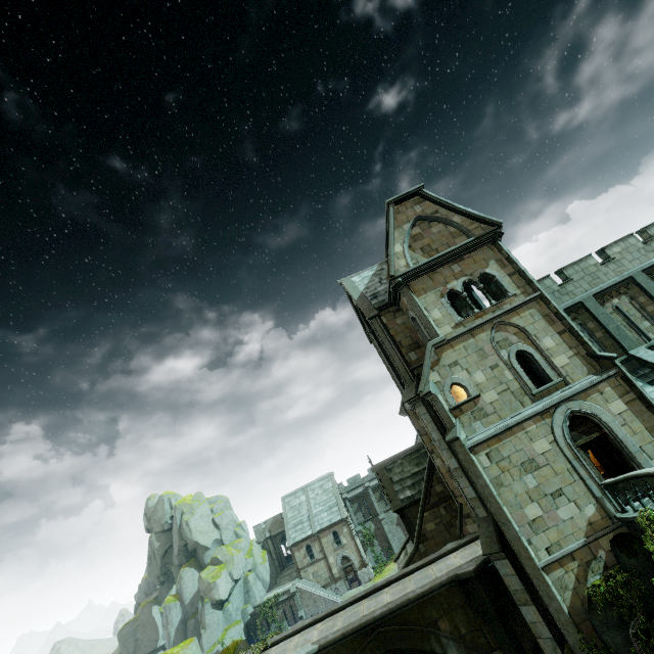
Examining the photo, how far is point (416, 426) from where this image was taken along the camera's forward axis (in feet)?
66.6

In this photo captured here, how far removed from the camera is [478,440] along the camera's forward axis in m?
13.8

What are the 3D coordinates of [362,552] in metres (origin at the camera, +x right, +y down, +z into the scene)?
(4.70, 30.06, 43.62)

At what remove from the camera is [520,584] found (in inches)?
523

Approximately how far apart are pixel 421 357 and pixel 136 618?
7046 centimetres

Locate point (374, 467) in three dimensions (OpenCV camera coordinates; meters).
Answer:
(3.66, 10.82, 25.19)

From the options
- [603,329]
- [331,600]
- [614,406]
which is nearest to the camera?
[614,406]

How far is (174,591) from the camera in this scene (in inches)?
2297

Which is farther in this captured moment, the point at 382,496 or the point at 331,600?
the point at 382,496

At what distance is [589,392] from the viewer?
14.0 metres

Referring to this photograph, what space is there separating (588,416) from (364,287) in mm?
13250

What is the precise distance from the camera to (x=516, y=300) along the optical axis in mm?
16297

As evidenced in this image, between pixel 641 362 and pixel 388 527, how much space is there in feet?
133

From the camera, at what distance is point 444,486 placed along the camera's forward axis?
22.5 metres

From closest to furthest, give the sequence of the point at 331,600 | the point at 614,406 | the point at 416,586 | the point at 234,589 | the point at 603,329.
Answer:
the point at 614,406 → the point at 416,586 → the point at 603,329 → the point at 331,600 → the point at 234,589

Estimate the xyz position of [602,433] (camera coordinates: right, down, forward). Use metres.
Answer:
(11.28, 4.37, 13.39)

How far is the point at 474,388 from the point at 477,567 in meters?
7.49

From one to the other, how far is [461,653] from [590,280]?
19131 mm

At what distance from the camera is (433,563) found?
17281 mm

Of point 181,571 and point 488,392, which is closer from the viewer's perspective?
point 488,392

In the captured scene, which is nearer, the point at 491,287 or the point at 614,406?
the point at 614,406

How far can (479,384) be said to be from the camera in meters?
15.0

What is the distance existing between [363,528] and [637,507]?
137 ft
